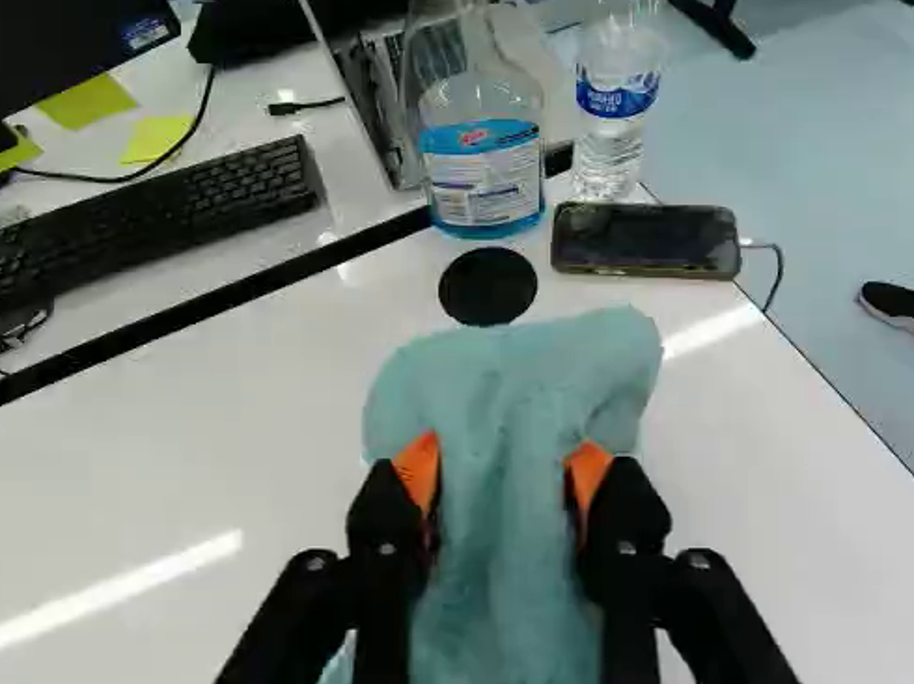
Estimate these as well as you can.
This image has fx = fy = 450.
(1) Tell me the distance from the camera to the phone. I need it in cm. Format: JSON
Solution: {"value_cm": 40.4}
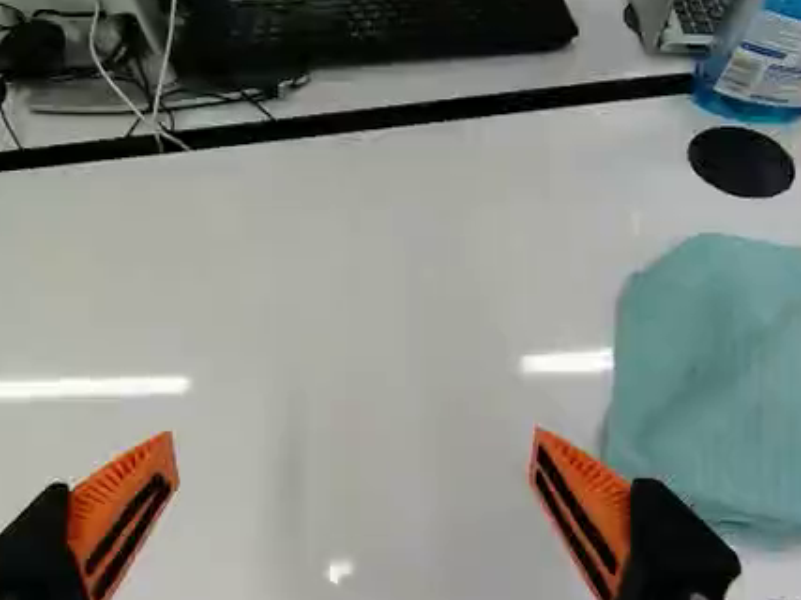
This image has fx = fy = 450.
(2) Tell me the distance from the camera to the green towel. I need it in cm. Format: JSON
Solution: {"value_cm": 28.1}
